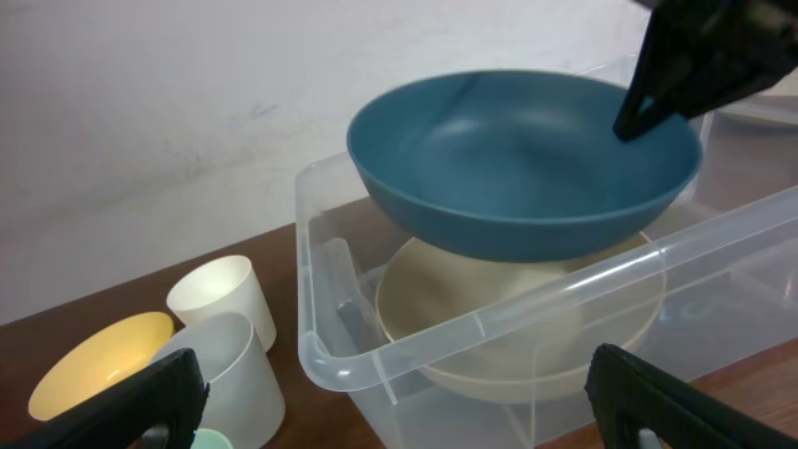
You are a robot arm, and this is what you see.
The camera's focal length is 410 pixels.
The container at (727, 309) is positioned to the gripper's right.
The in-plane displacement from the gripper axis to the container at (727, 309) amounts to 0.184 meters right and 0.069 meters down.
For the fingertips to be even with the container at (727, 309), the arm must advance 0.110 meters.
